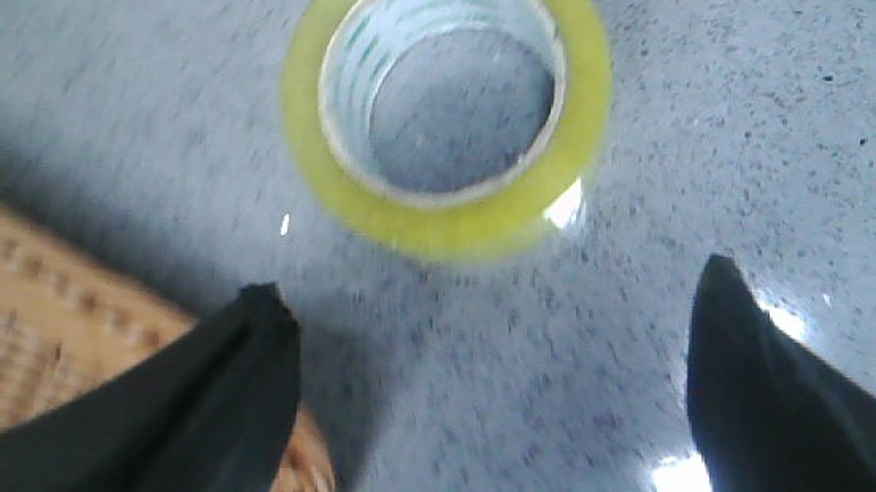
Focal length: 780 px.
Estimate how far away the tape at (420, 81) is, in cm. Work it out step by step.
Real span ≈ 10.9 cm
Endpoints: (293, 42), (601, 137)
Apparent span = √((601 − 293)² + (137 − 42)²) = 322 px
Distance from the camera = focal length × real span / apparent span = 780 × 10.9 / 322 = 26.4 cm
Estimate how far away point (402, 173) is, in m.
0.300
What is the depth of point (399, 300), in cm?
28.9
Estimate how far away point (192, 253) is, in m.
0.303
